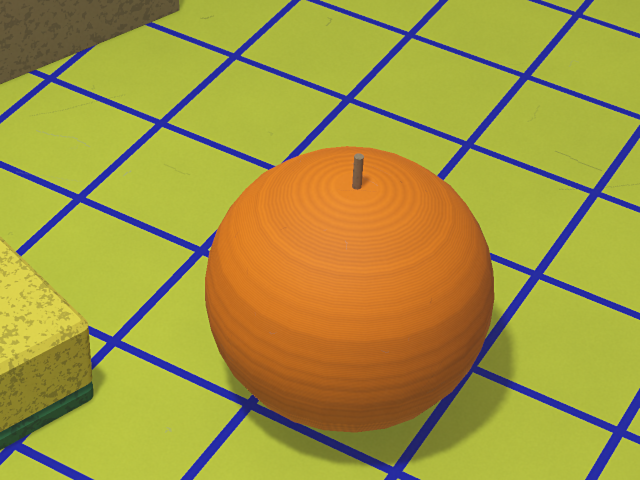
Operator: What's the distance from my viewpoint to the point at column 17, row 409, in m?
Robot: From the lens, the point at column 17, row 409 is about 0.445 meters away.
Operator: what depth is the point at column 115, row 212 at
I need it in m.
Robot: The point at column 115, row 212 appears at a camera distance of 0.528 meters.
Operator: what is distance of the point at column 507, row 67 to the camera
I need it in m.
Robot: The estimated depth of the point at column 507, row 67 from the camera is 0.596 meters.
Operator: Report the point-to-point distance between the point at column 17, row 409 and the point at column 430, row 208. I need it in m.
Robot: The Euclidean distance from the point at column 17, row 409 to the point at column 430, row 208 measures 0.125 meters.
